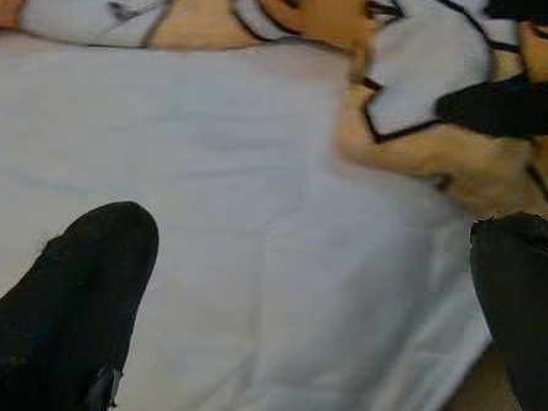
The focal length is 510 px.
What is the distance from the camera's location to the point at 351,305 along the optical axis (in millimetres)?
292

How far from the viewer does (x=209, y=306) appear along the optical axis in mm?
278

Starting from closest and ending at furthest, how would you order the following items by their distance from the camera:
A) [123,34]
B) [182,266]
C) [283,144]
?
[182,266]
[283,144]
[123,34]

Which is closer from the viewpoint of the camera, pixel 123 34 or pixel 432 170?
pixel 432 170

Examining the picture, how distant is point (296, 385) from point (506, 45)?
254mm

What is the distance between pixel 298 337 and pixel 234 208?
8.6 centimetres

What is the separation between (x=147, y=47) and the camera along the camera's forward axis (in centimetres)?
41.2

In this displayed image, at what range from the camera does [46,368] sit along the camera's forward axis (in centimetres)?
6.0

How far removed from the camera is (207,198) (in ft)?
1.034

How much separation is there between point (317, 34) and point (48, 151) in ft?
0.696

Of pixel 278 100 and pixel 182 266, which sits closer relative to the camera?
pixel 182 266

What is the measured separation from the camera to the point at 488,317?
95 mm

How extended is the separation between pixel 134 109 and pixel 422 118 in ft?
0.669

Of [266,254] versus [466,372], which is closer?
[266,254]

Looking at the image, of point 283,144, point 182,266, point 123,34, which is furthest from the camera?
point 123,34

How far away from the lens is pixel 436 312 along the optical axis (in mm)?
330

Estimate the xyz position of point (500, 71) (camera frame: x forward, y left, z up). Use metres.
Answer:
(0.323, -0.146, 0.087)

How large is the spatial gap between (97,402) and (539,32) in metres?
0.357

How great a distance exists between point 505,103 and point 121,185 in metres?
0.229

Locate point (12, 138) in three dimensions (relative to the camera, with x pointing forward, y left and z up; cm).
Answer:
(36.1, 18.9, 4.9)

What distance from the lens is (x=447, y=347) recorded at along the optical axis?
13.31 inches

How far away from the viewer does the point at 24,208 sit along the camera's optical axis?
32.1 centimetres

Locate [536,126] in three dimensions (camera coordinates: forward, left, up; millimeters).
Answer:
(219, -115, 34)
